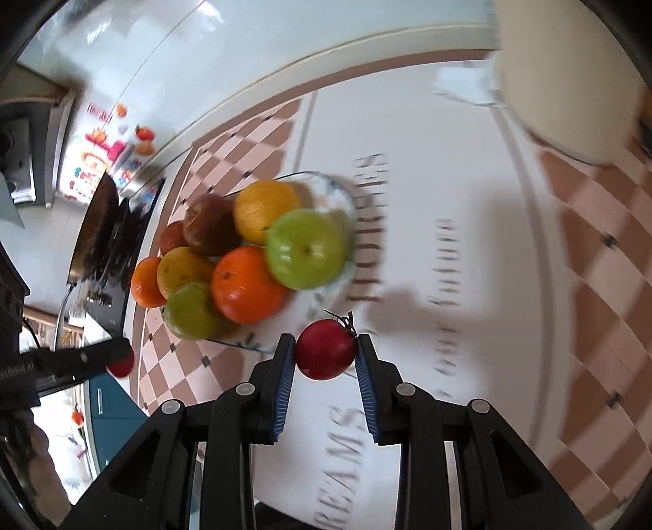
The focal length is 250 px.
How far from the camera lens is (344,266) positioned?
169 mm

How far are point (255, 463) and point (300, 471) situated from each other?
5.1 centimetres

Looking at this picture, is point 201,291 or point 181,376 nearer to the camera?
point 201,291

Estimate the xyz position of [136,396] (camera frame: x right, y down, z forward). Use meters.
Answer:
(-0.338, 0.215, 0.321)

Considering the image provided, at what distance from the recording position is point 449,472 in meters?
0.116

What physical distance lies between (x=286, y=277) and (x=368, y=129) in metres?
0.187

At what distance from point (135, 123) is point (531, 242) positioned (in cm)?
72.8

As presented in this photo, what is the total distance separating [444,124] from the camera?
192 millimetres

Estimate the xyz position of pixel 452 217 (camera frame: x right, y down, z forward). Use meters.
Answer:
(0.097, -0.045, 0.169)

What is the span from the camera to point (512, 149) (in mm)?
154

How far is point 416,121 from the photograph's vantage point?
8.18 inches

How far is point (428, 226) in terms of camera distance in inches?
6.96

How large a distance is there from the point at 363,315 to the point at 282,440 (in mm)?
129

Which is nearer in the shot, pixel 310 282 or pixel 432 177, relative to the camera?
pixel 310 282

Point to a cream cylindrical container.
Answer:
(571,82)

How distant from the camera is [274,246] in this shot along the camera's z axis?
0.157m

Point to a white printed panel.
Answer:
[428, 228]

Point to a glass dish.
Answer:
(342, 196)

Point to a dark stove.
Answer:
[106, 245]

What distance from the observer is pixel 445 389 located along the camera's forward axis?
0.140 meters

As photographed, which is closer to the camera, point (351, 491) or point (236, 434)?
point (236, 434)
